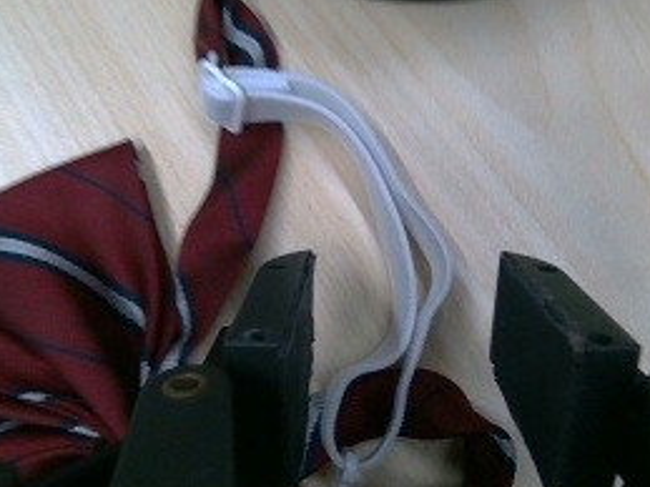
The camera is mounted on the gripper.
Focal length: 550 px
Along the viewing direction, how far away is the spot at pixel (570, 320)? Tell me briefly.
I'd say 7.0 cm.

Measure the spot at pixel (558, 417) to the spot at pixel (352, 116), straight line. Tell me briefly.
Around 7.2 cm, point to point.

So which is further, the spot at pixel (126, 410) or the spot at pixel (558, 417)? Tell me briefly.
The spot at pixel (126, 410), I'd say.

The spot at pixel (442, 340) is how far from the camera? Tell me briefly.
About 11.7 cm from the camera.

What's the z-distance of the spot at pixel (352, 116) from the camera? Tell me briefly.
It's about 11.5 cm away.

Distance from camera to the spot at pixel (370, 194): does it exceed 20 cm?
no

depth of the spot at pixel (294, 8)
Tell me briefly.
Approximately 12.7 cm.

